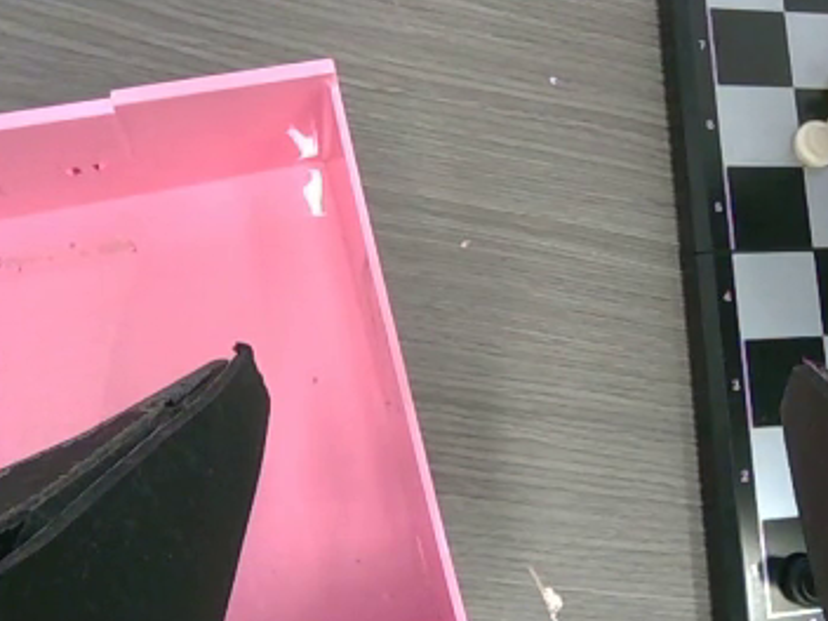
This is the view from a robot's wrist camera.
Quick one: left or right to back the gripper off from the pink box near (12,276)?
right
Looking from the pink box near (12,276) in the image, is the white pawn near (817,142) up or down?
up
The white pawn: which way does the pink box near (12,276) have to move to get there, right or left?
right
